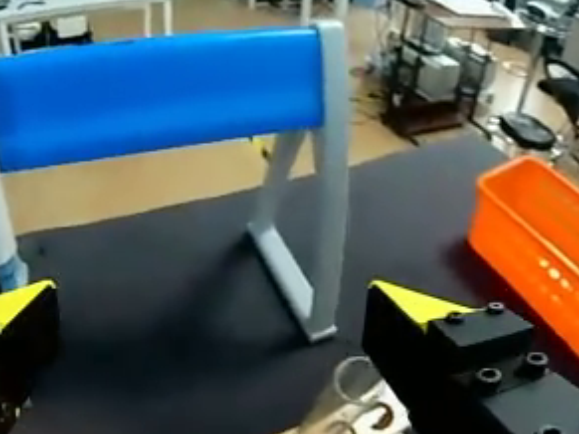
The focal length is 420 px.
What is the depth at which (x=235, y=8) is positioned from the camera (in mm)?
3993

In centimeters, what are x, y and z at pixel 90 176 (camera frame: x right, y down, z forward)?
(-87.7, -16.2, 172.4)

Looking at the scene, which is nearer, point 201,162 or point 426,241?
point 426,241

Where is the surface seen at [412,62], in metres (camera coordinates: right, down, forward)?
(0.698, -0.801, 2.132)

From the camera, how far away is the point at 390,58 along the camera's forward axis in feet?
9.054

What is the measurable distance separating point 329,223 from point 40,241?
330 mm

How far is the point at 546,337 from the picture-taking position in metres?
0.413

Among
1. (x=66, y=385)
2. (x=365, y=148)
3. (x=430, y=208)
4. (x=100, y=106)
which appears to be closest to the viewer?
(x=100, y=106)

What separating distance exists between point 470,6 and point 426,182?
5.753 ft

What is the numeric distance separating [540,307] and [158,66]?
474mm

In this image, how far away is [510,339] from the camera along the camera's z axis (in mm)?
72

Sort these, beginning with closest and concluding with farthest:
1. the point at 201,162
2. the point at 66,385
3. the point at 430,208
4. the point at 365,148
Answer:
the point at 66,385, the point at 430,208, the point at 201,162, the point at 365,148

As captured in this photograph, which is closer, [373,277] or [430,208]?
[373,277]

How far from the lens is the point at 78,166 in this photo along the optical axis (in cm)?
175.4

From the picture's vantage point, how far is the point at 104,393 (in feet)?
1.049

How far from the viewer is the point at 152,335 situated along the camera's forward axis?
0.375 meters

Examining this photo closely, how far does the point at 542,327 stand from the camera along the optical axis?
422 millimetres

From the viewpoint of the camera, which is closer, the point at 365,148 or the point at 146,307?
the point at 146,307

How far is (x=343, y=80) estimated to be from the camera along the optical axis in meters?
0.285

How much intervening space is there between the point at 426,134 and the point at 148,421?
227.2 centimetres

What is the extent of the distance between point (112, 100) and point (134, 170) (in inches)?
66.62

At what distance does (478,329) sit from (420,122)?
2472 millimetres

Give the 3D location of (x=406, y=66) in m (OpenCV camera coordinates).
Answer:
(0.655, -0.771, 2.115)
